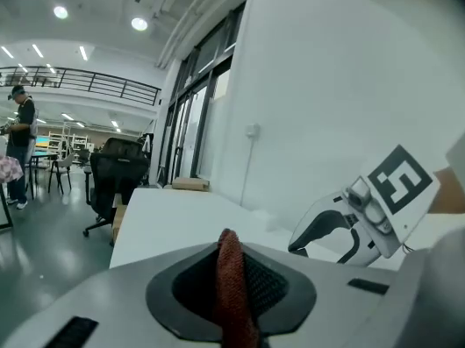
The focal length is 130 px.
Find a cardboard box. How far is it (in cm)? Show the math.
Pixel: (180, 183)
Endpoints: (172, 183), (208, 185)
Apparent size = √((208 − 172)² + (185 − 183)²) = 36 px
Actual size ≈ 29.3 cm
Distance from the camera = focal length × actual size ÷ apparent size = 130 × 29.3 ÷ 36 = 105.8 cm
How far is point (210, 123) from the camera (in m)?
1.906
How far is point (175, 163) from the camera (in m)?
2.551
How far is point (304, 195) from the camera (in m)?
0.554
